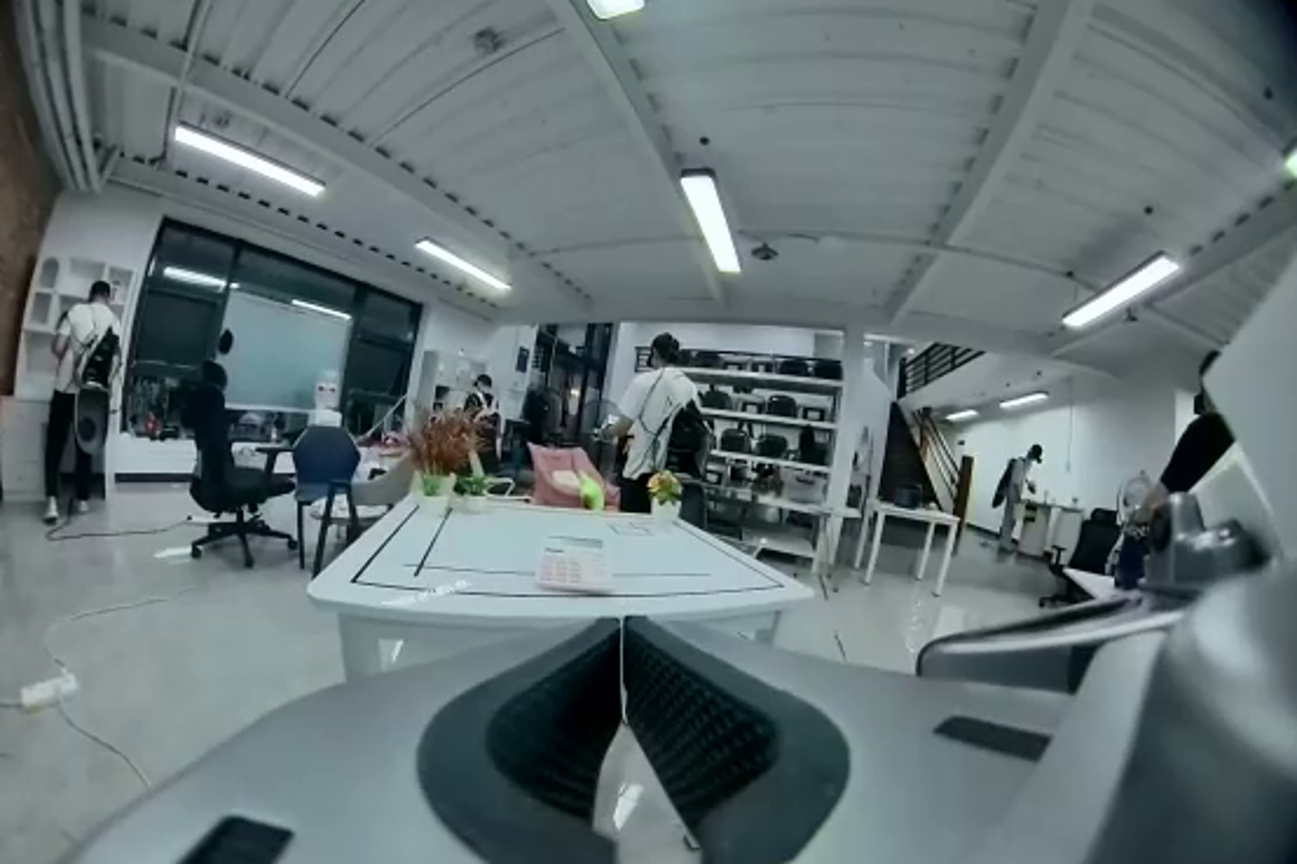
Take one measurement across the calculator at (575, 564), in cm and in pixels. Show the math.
True size ~ 10.9 cm
Endpoints: (539, 564), (607, 564)
Apparent size = 607 - 539 = 68 px
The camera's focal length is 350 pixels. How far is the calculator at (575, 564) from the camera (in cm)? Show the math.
Depth = focal length * true size / apparent size = 350 * 10.9 / 68 = 56.1 cm
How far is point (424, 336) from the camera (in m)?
4.123
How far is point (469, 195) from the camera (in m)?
2.472
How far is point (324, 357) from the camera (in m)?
3.457
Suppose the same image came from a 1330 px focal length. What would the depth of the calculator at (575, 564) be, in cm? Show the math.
Depth = focal length * true size / apparent size = 1330 * 10.9 / 68 = 213.2 cm
